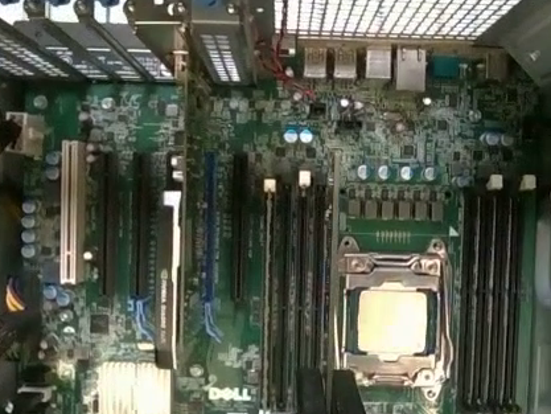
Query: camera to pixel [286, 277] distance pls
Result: 32.2 centimeters.
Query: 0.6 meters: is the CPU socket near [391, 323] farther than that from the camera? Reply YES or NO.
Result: NO
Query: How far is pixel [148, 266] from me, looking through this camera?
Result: Depth: 32.0 centimeters.
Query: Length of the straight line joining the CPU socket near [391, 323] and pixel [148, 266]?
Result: They're about 15.4 centimeters apart.
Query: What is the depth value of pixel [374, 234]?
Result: Roughly 32.4 centimeters.
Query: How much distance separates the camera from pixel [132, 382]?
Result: The camera is 31.8 centimeters from pixel [132, 382].
